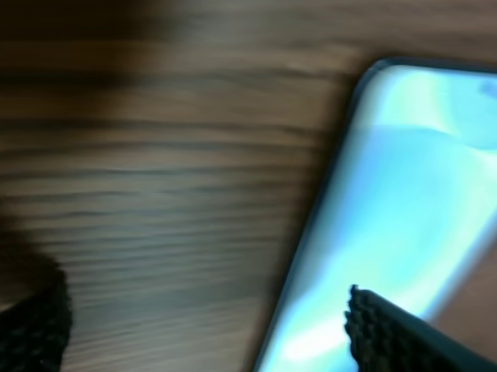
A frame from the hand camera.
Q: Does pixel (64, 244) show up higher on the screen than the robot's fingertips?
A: yes
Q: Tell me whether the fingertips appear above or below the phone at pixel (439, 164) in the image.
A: below
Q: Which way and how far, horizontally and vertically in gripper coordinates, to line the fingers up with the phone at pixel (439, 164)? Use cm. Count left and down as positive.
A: (-6.9, -3.2)
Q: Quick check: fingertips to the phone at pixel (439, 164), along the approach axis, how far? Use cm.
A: 2.3
